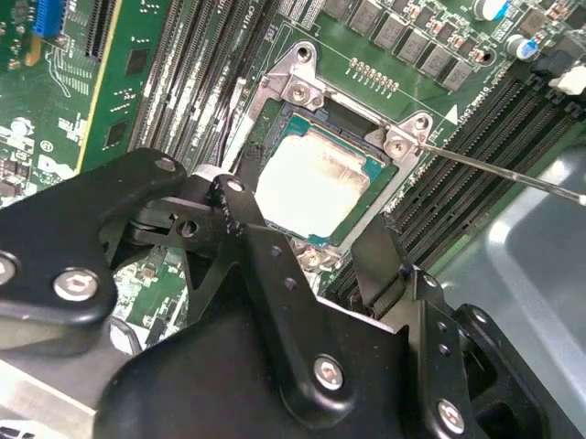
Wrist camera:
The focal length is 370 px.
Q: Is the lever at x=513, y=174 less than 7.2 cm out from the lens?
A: No.
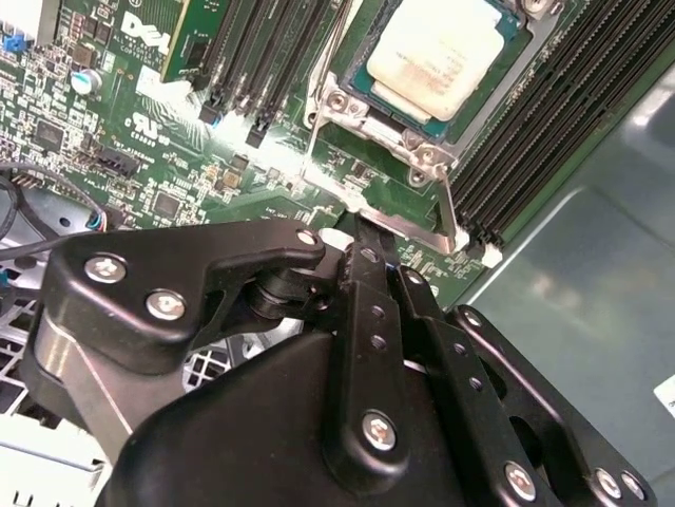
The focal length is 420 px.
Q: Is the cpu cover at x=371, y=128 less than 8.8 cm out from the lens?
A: No.
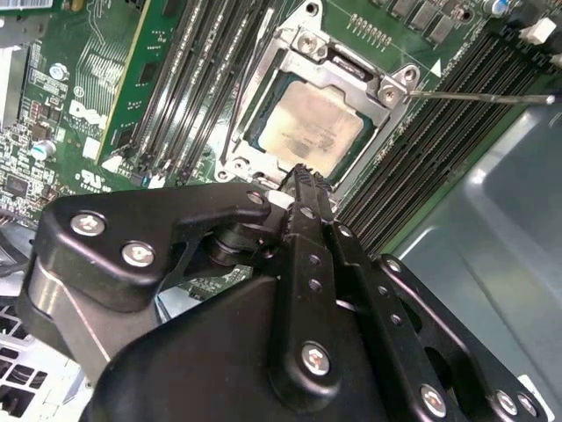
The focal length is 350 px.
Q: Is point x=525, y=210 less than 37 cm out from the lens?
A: Yes.
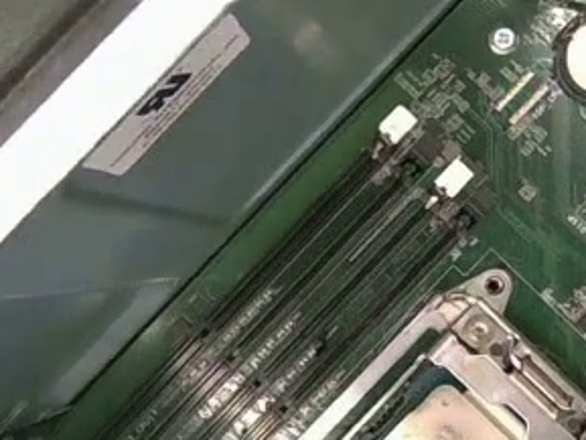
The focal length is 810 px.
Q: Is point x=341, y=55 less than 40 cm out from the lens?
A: Yes.
